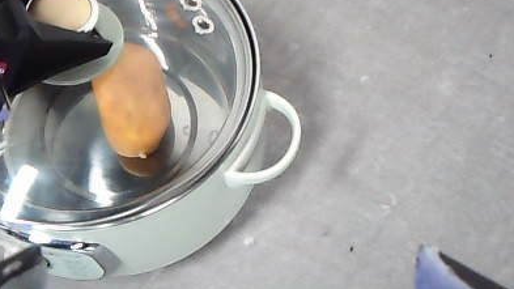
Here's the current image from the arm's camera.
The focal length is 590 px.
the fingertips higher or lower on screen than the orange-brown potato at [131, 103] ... lower
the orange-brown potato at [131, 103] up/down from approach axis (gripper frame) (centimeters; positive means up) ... -5.6
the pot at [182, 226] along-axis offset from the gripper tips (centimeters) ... 24.6
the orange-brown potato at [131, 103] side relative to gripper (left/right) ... left
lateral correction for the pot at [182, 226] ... left
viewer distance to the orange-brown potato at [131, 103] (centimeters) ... 43.5
